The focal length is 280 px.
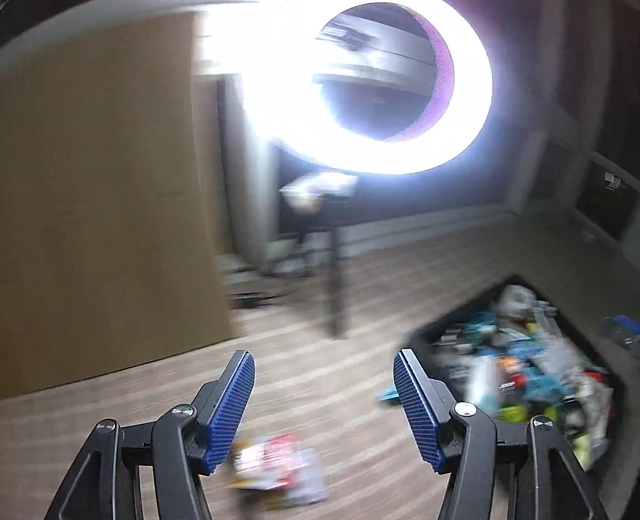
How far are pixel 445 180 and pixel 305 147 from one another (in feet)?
1.505

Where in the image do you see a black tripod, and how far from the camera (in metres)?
(337, 281), 0.362 metres

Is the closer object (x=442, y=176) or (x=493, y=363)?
(x=493, y=363)

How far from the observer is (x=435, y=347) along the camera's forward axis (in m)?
0.344

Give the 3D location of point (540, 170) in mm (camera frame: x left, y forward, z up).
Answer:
(-892, 855, 390)

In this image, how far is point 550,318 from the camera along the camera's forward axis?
36.7 cm

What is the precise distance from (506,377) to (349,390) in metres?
0.200

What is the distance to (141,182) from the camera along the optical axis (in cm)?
22.4

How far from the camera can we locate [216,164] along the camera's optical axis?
1.092 ft

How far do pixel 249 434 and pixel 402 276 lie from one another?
352 millimetres

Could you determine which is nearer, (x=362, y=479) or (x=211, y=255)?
(x=362, y=479)

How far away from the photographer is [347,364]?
33.0 cm

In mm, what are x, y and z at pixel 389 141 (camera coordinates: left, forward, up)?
(-83, 314, 145)

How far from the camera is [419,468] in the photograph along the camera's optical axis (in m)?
0.222

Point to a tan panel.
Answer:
(83, 208)

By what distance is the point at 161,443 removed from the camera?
5.2 centimetres

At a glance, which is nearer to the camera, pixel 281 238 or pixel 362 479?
pixel 362 479

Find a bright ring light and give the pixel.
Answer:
(367,75)

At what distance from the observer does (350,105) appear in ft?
1.041

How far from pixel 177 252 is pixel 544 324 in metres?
0.522
